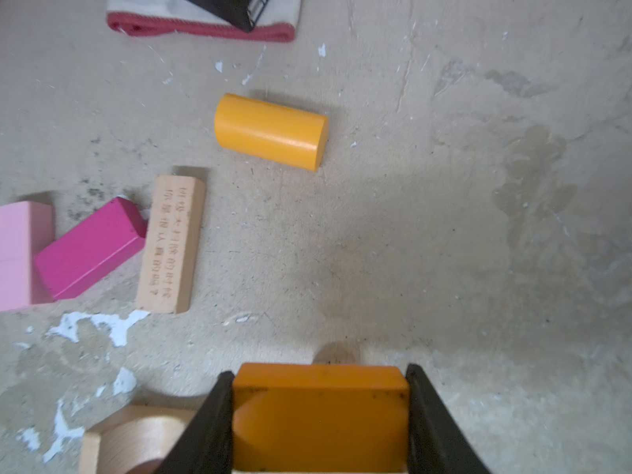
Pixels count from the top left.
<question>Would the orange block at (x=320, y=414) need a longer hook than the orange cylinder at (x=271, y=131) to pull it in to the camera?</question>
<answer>no</answer>
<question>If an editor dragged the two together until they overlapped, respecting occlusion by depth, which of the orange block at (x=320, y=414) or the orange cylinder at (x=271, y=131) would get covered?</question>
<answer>the orange cylinder</answer>
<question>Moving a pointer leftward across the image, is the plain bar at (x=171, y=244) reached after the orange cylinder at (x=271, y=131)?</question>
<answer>yes</answer>
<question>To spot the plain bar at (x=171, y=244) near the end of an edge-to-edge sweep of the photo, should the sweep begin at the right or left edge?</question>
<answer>right</answer>
